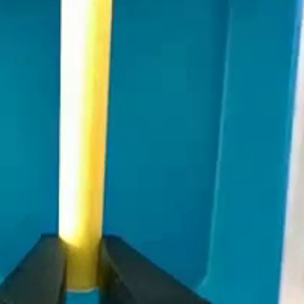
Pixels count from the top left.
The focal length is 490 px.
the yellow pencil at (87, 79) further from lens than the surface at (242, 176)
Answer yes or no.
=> no
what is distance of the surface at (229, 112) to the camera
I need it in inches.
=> Close to 8.7 in.
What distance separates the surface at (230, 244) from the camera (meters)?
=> 0.207 m from the camera.
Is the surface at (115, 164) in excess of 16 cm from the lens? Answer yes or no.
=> yes
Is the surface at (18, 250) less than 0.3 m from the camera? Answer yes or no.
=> yes
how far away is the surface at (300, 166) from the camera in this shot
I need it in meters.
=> That's 0.225 m.
